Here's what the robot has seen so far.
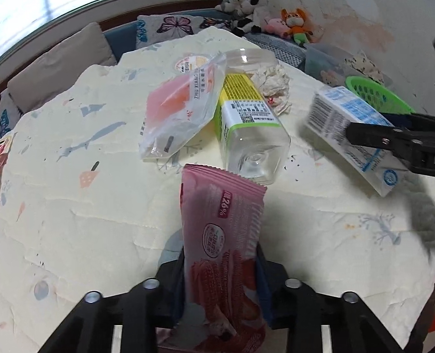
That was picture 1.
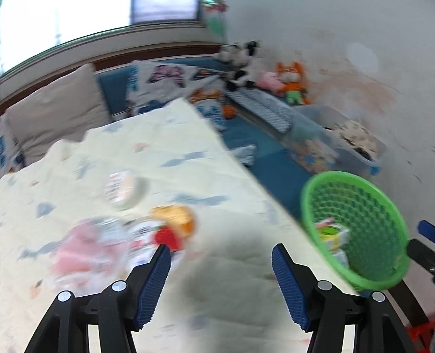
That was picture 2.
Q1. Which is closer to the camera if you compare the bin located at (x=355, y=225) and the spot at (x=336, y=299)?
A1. The spot at (x=336, y=299)

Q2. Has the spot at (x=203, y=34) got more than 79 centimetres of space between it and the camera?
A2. Yes

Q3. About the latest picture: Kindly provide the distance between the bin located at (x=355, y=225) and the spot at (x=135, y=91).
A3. About 115.2 centimetres

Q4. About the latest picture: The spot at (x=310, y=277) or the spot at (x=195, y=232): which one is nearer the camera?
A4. The spot at (x=310, y=277)

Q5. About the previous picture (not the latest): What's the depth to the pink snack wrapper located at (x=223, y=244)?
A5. About 9.8 centimetres

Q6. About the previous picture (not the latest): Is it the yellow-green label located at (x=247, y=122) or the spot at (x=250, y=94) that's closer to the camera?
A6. The yellow-green label located at (x=247, y=122)

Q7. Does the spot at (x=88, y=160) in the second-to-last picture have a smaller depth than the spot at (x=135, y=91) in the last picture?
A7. Yes

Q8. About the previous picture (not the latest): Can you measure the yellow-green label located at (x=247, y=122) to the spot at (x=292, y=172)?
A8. About 7.4 centimetres

